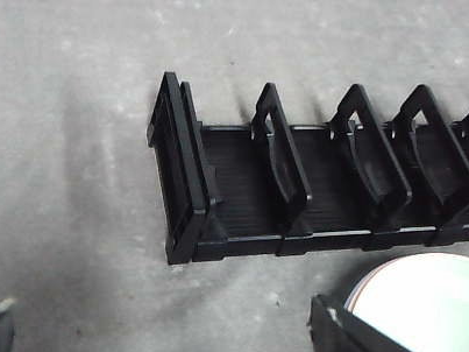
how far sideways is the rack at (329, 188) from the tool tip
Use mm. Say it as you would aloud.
Right one hundred thirty-six millimetres.
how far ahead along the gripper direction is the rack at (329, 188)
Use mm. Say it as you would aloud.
Three hundred three millimetres.
